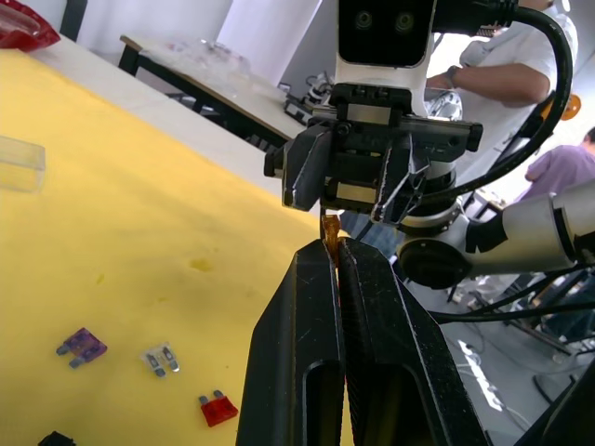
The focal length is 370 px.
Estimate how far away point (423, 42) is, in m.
0.16
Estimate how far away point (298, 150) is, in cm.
13.7
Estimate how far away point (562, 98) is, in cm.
16.9
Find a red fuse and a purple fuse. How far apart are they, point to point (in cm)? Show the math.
Red fuse: pixel (218, 411), depth ≈ 19.5 cm
Purple fuse: pixel (84, 344), depth ≈ 19.2 cm
Offset in the image plane ≈ 8.0 cm
Depth offset = 19.5 - 19.2 = 0.3 cm
Total distance = √(offset in the image plane² + depth offset²) = √(8.0² + 0.3²) = 8.0 cm
